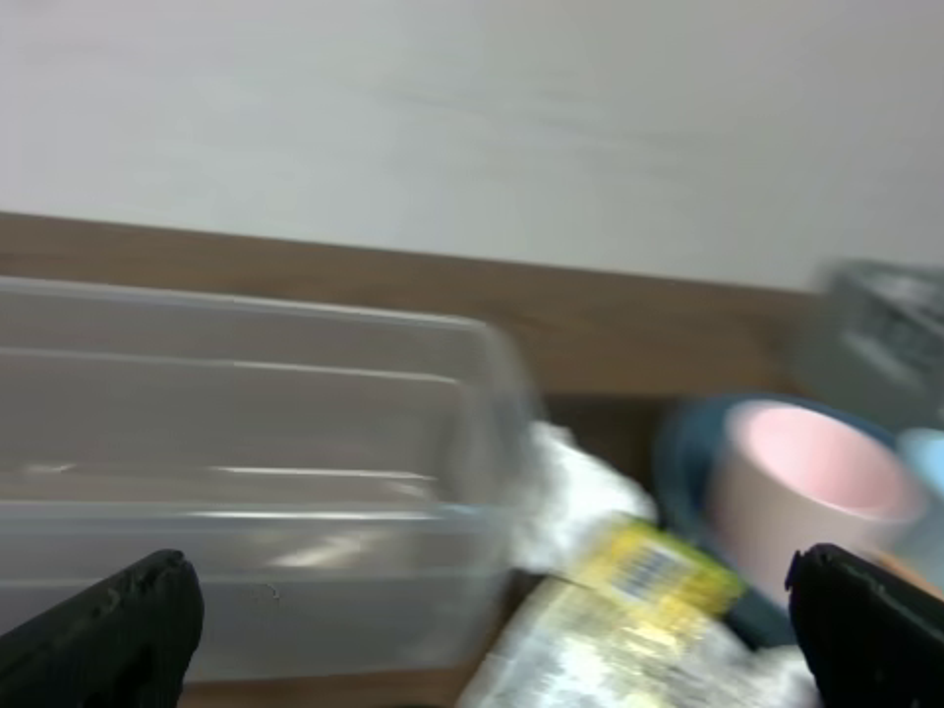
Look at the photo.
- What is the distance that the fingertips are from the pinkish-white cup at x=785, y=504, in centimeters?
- around 21.2 centimeters
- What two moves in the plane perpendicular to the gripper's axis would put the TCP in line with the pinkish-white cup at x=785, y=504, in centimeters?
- 12.3 centimeters right; 10.0 centimeters down
